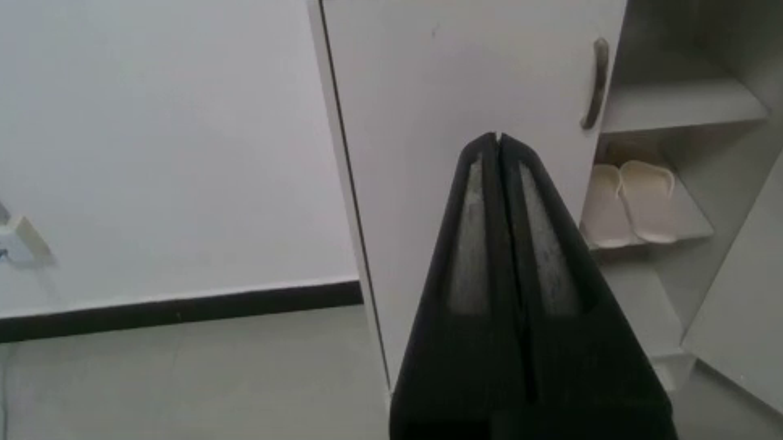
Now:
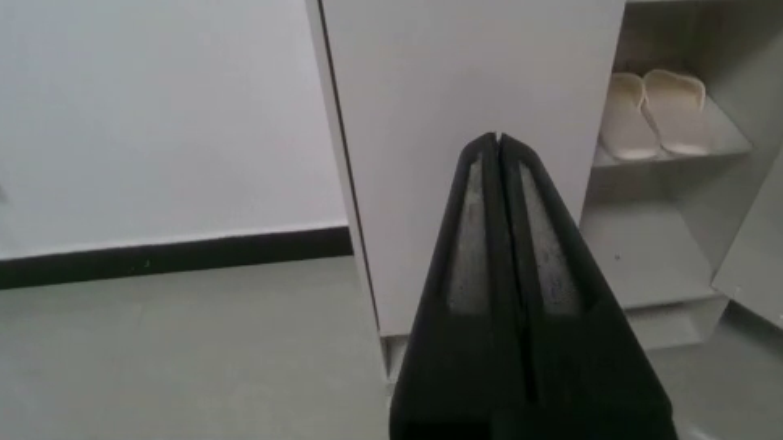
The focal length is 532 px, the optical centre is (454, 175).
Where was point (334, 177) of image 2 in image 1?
[347, 240]
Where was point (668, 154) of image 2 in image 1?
[640, 240]
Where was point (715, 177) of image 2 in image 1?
[685, 249]
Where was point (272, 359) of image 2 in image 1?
[293, 404]
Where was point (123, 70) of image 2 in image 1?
[166, 160]
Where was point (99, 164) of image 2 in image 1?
[140, 234]
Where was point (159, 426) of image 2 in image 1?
out of view
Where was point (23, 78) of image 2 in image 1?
[79, 168]
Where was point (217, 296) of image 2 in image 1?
[241, 344]
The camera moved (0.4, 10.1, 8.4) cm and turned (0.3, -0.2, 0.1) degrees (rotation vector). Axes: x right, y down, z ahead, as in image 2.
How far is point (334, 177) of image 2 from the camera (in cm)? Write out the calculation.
Same point in image 1: (347, 240)
Lens distortion: small
Without the rotation = (347, 240) rotated by (-0.3, 0.2, -0.1) degrees = (349, 243)
Parallax in y = 243 − 177 = 66 px
Pixels from centre = 243 − 175 = 68 px
Depth = (focal length × move down − pixels from centre × move ahead) ÷ parallax = (532 × 10.1 − 68 × 8.4) ÷ 66 = (5373.2 − 571.2) ÷ 66 = 4802 ÷ 66 = 72.8 cm
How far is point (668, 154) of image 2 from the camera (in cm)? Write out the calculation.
Same point in image 1: (640, 240)
Lens distortion: small
Without the rotation = (640, 240) rotated by (-0.3, 0.2, -0.1) degrees = (642, 243)
Parallax in y = 243 − 154 = 89 px
Pixels from centre = 243 − 175 = 68 px
Depth = (focal length × move down − pixels from centre × move ahead) ÷ parallax = (532 × 10.1 − 68 × 8.4) ÷ 89 = (5373.2 − 571.2) ÷ 89 = 4802 ÷ 89 = 54.0 cm
